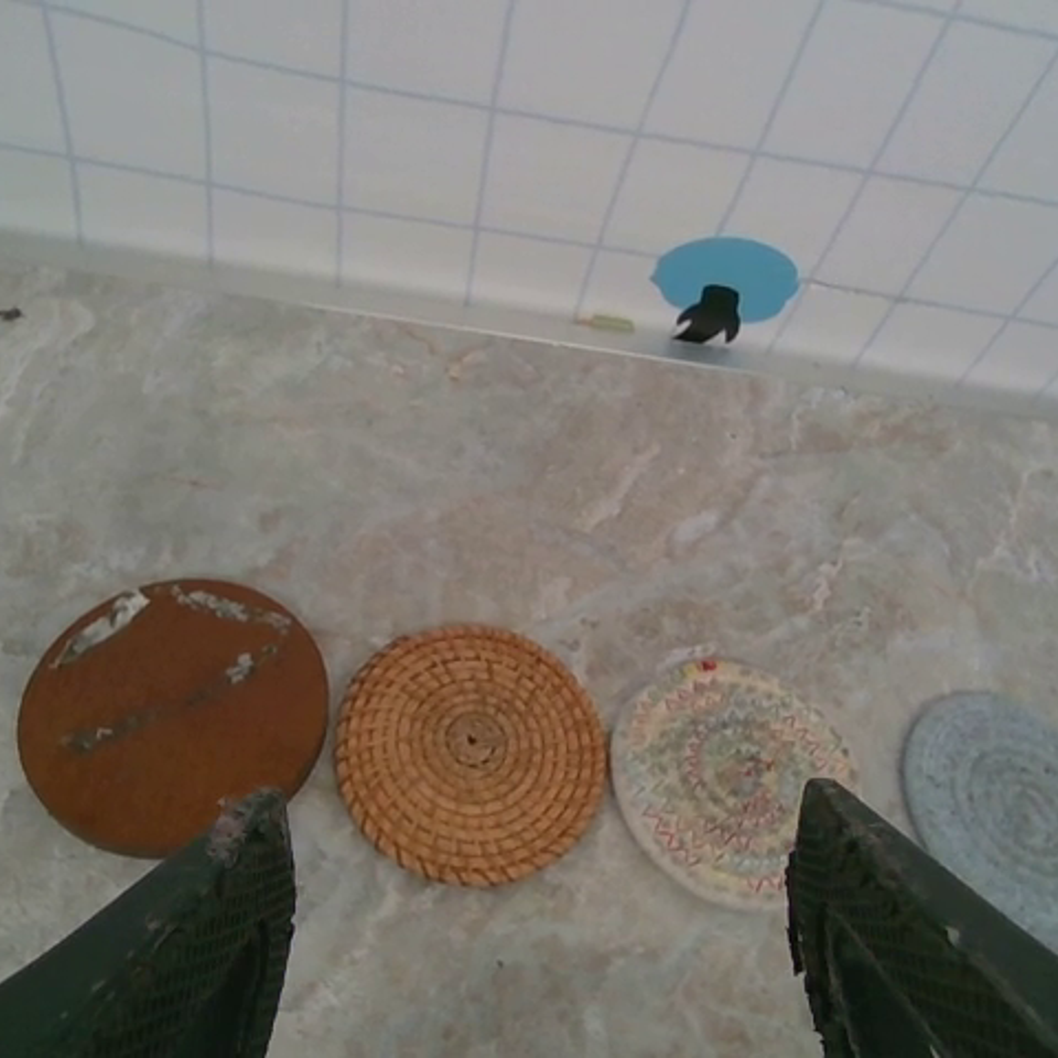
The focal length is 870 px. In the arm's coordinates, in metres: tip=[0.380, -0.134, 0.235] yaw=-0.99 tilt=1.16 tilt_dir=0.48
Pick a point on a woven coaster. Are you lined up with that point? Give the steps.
Woven coaster: at (470, 752)
Going straight down, the gripper lands: below the picture
Error right in the picture: about 0.021 m
Error up in the picture: about 0.110 m
Picture right, in the arm's axes = (cos(yaw), sin(yaw)) = (cos(-0.99), sin(-0.99)) = (0.549, -0.836)
Picture up, in the arm's axes = (-sin(yaw), cos(yaw)) = (0.836, 0.549)
Move = error right * picture right + error up * picture up = 0.021 * (0.549, -0.836) + 0.110 * (0.836, 0.549) = (0.103, 0.043) m
Target = tip + move = (0.380, -0.134) + (0.103, 0.043) = (0.483, -0.091) m
Length of the move = sqrt(0.103^2 + 0.043^2) = 0.112 m
Lined up (within 0.02 m)? 0.112 >= 0.02, so no
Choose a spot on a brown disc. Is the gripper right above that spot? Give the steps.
Brown disc: at (170, 710)
Going straight down, the gripper lands: below the picture
Error right in the picture: about -0.092 m
Error up in the picture: about 0.113 m
Picture right, in the arm's axes = (cos(yaw), sin(yaw)) = (cos(-0.99), sin(-0.99)) = (0.549, -0.836)
Picture up, in the arm's axes = (-sin(yaw), cos(yaw)) = (0.836, 0.549)
Move = error right * picture right + error up * picture up = -0.092 * (0.549, -0.836) + 0.113 * (0.836, 0.549) = (0.044, 0.139) m
Target = tip + move = (0.380, -0.134) + (0.044, 0.139) = (0.424, 0.005) m
Length of the move = sqrt(0.044^2 + 0.139^2) = 0.146 m
Lined up (within 0.02 m)? 0.146 >= 0.02, so no
